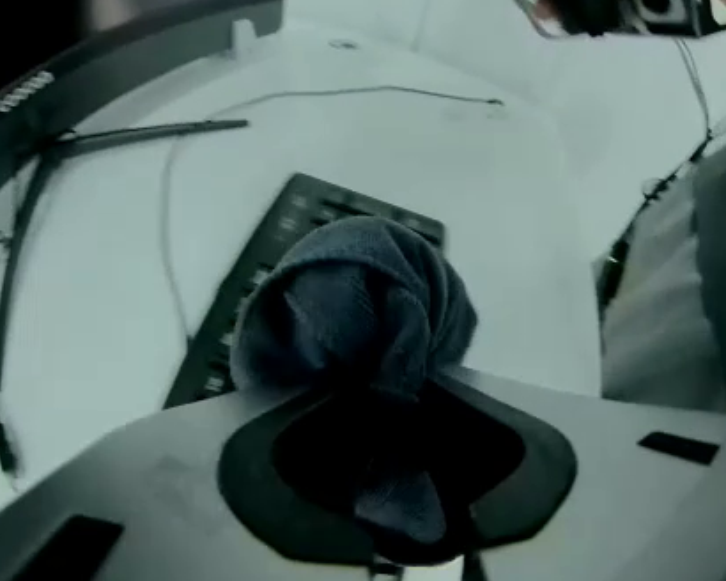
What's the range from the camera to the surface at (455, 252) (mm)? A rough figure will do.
214
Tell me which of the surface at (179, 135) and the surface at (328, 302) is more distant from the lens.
surface at (179, 135)
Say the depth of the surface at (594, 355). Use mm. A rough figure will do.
188
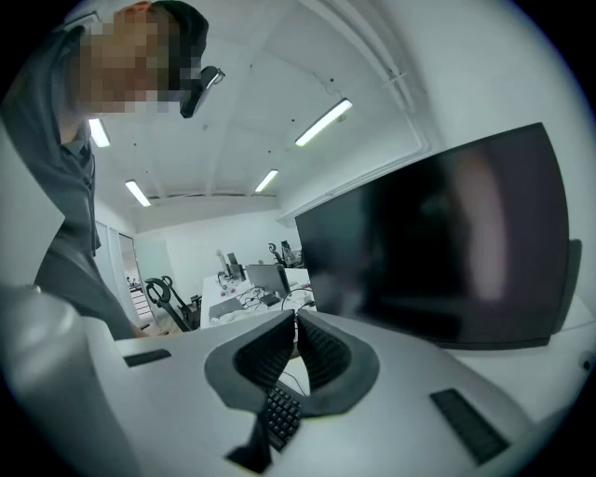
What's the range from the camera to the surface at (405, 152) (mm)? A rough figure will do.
1909
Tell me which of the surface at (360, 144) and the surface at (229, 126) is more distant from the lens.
surface at (360, 144)
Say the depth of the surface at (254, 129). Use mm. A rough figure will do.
2221
